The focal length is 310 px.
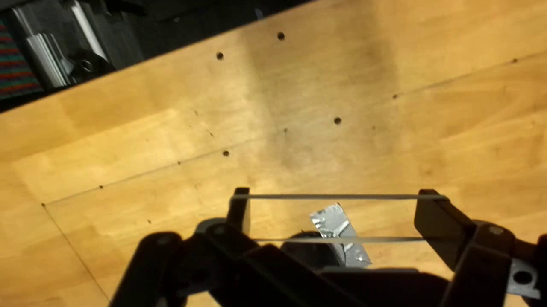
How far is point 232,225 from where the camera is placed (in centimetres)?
12.0

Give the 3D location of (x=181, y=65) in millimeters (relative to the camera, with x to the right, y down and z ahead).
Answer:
(-112, -108, 377)

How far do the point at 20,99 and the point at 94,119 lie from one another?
2.469ft

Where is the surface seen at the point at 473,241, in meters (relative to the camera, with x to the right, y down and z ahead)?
(0.067, 0.029, 0.107)

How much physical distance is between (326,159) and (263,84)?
129 millimetres

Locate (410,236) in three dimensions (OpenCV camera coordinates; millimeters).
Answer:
(205, 123, 477)

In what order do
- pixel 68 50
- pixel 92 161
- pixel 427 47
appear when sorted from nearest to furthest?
1. pixel 427 47
2. pixel 92 161
3. pixel 68 50

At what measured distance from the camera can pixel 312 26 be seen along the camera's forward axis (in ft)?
1.160

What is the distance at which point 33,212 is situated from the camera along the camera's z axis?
0.471m

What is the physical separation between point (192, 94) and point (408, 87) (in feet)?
0.860

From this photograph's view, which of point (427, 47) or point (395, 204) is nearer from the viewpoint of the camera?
point (427, 47)

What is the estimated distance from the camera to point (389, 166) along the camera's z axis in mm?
419

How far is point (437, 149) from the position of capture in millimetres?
407

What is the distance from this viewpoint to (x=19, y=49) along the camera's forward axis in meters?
1.002

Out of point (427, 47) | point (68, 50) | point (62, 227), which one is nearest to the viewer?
point (427, 47)

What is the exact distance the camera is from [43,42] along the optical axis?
41.40 inches

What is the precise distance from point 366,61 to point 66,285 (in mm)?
588

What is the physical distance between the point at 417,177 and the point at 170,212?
0.358m

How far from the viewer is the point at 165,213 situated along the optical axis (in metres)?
0.471

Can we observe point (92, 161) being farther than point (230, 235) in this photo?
Yes

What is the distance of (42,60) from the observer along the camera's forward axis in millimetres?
1060

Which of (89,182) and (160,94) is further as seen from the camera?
(89,182)

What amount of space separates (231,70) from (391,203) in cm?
29.3
